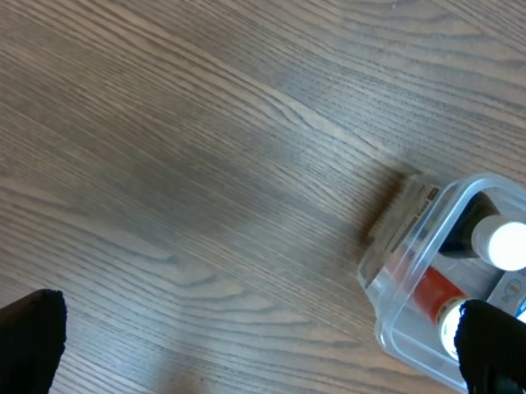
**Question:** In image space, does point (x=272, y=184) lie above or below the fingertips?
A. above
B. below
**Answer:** A.

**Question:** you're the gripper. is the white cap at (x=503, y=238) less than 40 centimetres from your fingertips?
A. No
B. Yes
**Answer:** B.

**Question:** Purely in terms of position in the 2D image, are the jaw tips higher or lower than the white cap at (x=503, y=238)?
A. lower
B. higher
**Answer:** A.

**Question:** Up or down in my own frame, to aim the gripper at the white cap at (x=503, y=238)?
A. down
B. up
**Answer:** A.

